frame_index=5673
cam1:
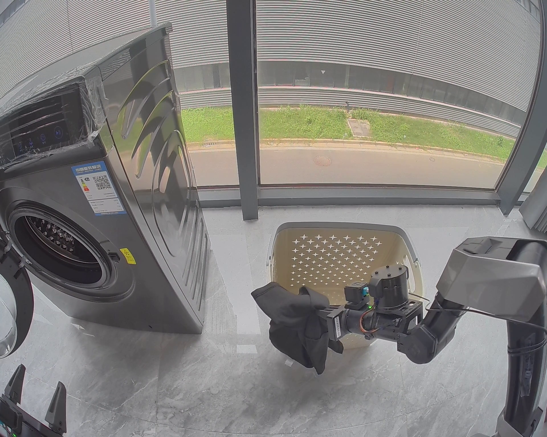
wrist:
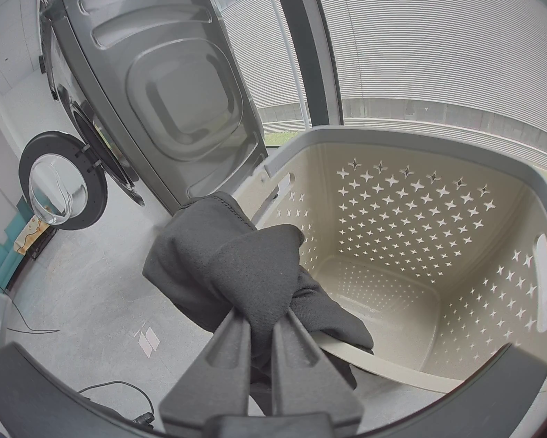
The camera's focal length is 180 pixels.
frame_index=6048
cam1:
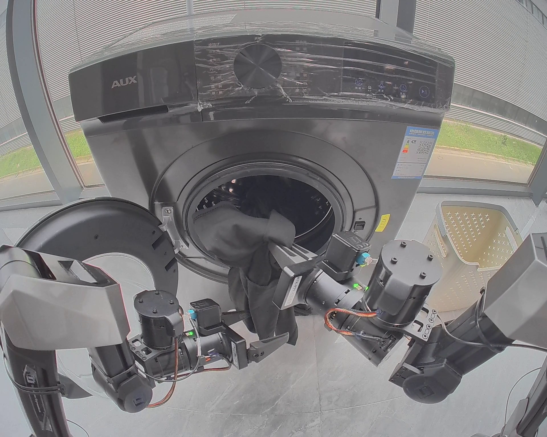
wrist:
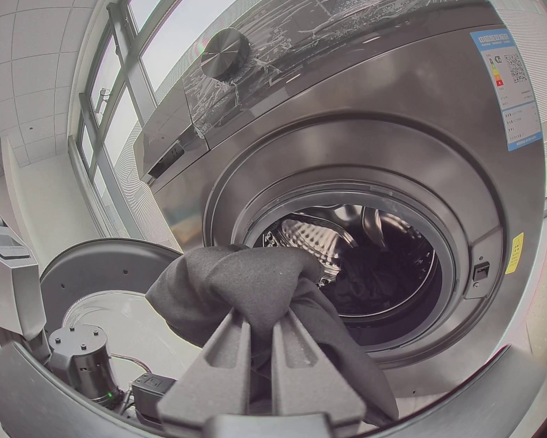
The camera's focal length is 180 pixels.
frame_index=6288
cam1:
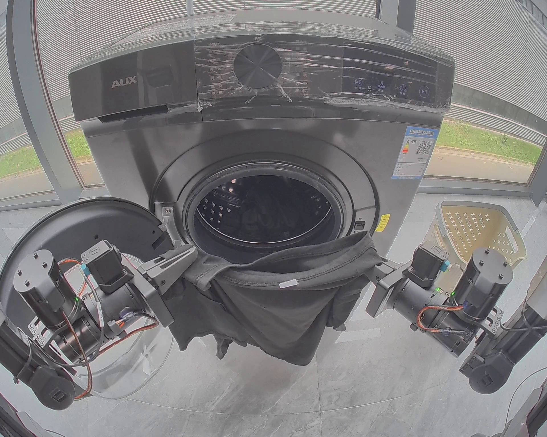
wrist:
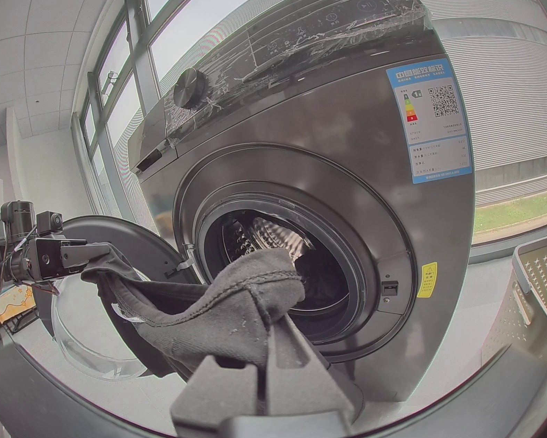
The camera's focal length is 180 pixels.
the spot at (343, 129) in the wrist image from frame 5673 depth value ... 237 millimetres
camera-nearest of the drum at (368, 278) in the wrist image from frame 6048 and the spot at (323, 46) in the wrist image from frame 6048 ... The spot at (323, 46) in the wrist image from frame 6048
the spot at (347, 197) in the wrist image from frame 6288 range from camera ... 193 millimetres
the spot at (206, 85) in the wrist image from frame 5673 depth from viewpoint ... 342 millimetres
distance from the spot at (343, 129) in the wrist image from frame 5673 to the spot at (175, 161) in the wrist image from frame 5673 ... 326 millimetres
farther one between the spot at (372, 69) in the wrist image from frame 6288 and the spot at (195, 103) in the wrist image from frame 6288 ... The spot at (195, 103) in the wrist image from frame 6288
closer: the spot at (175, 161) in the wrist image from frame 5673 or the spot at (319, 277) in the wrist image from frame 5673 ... The spot at (175, 161) in the wrist image from frame 5673
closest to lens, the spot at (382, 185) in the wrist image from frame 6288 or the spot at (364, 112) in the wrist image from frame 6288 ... The spot at (364, 112) in the wrist image from frame 6288
